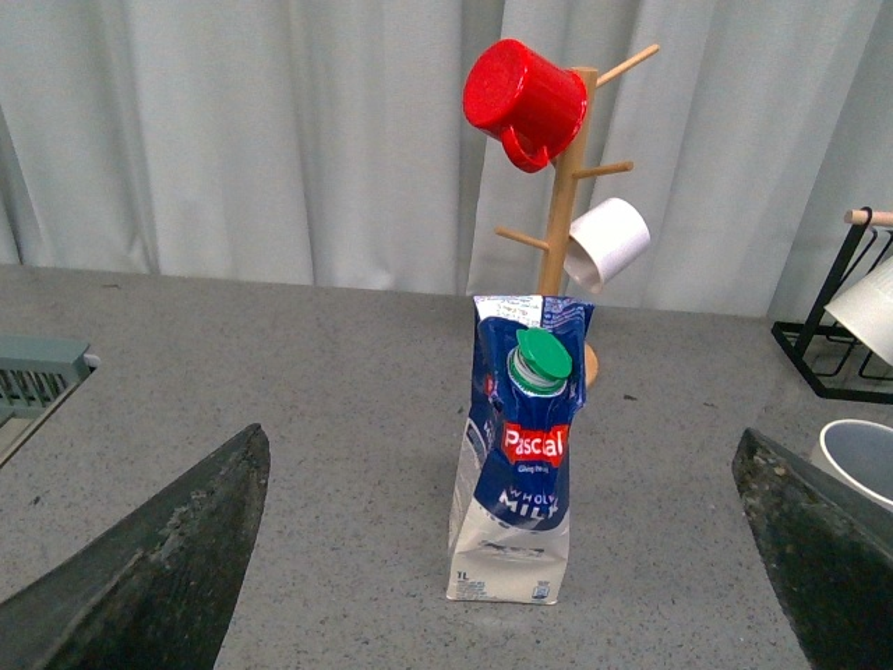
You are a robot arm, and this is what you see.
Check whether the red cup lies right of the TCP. yes
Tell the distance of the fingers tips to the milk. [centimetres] about 18.4 cm
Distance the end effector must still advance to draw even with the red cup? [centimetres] about 34.7 cm
